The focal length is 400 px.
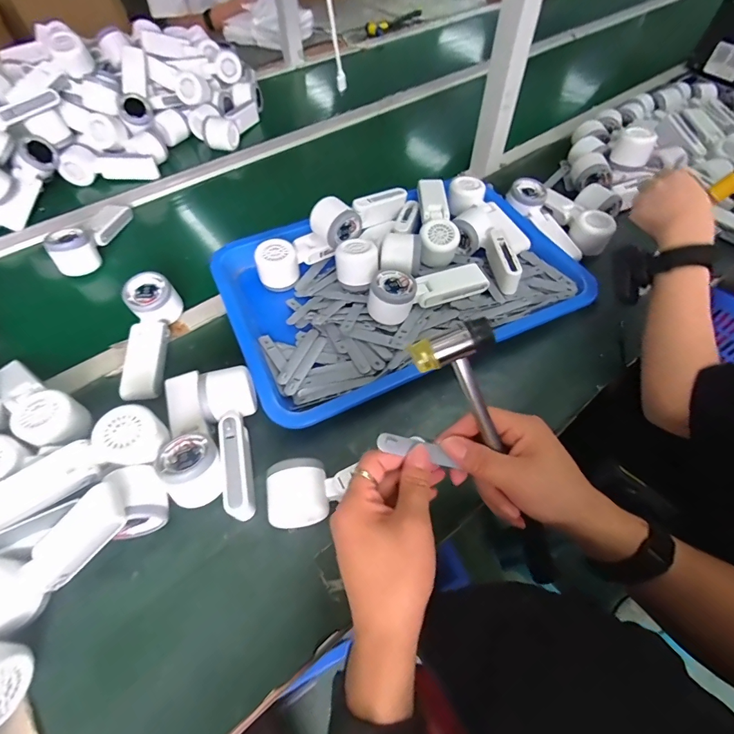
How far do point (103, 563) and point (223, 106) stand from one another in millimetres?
950

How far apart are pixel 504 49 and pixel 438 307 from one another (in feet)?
1.404

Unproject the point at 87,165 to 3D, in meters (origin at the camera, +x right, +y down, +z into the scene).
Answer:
(-0.533, -0.384, 0.754)

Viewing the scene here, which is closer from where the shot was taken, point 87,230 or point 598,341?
point 598,341

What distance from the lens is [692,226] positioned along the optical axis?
47.9 cm

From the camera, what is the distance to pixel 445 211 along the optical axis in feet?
1.980

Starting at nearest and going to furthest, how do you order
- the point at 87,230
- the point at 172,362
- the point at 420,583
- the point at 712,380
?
the point at 420,583 < the point at 712,380 < the point at 172,362 < the point at 87,230

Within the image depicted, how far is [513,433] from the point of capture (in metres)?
0.313

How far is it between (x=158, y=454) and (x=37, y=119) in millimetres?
749

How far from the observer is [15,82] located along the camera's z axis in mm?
718

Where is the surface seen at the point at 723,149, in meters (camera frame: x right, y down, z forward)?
(0.631, -0.386, 0.701)

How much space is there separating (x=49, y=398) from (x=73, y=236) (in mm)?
310

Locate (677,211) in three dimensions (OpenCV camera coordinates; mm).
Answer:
(379, -190, 483)

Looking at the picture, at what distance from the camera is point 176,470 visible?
384 mm

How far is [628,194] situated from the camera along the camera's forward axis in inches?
25.88

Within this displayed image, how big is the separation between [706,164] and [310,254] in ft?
2.321

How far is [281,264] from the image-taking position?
0.563m

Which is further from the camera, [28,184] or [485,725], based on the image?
[28,184]

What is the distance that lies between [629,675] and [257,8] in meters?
1.690

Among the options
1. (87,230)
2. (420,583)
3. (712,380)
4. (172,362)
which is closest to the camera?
(420,583)

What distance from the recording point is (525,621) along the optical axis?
0.366 meters

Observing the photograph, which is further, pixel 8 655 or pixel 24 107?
pixel 24 107

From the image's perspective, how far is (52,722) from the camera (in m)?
0.327
